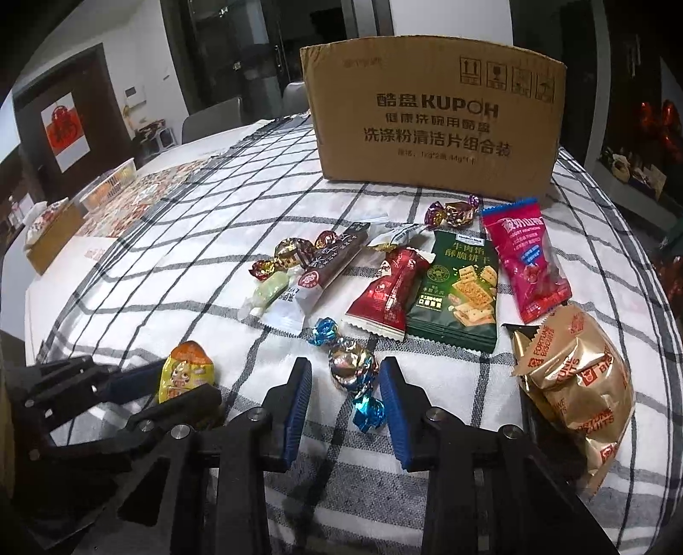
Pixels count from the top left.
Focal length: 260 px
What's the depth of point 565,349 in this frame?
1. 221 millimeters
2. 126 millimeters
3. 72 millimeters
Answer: 3.
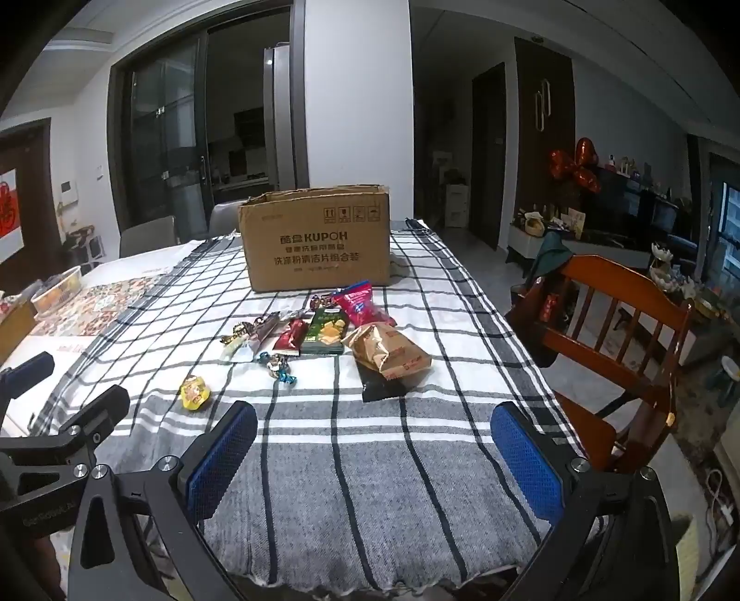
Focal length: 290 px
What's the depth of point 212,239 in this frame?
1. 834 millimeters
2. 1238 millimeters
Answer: 1.
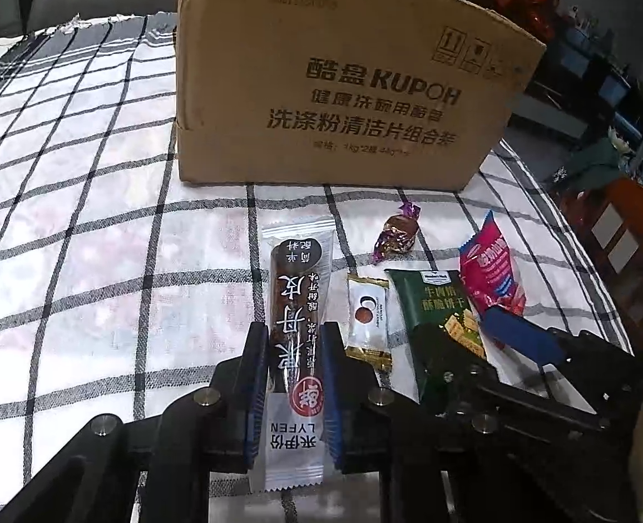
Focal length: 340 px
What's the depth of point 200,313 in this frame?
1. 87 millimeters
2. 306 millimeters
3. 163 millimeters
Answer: 3.
